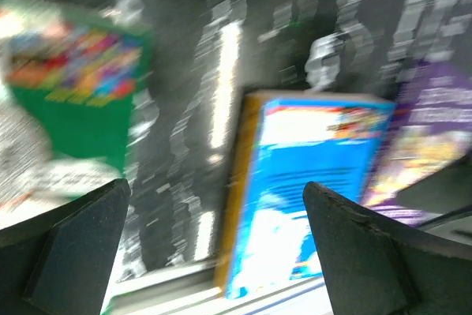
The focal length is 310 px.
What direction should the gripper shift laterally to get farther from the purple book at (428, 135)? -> Left.
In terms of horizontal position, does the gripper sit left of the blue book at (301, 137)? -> Yes.
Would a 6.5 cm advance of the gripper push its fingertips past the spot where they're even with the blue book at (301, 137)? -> No.
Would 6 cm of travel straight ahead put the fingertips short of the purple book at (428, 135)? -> Yes.
